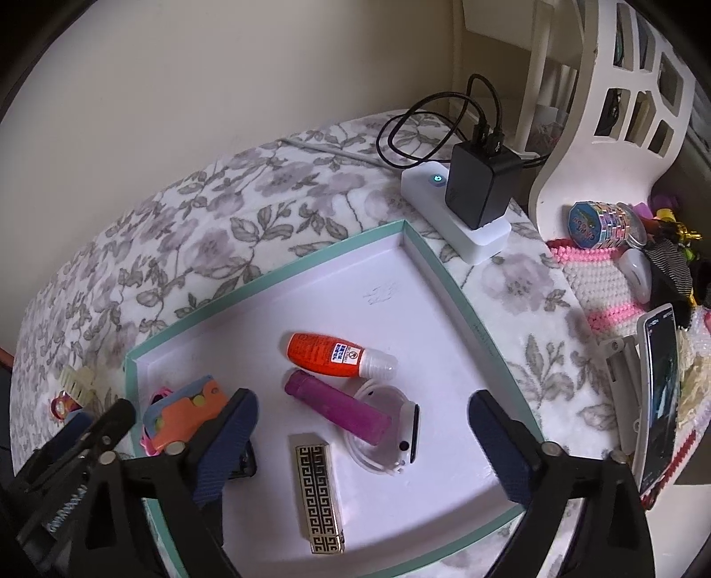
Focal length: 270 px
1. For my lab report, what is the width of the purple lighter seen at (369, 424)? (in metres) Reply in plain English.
The width across the purple lighter seen at (369, 424) works out to 0.020 m.
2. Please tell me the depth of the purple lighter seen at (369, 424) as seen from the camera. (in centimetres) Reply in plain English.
The z-distance from the camera to the purple lighter seen at (369, 424) is 14.5 cm.
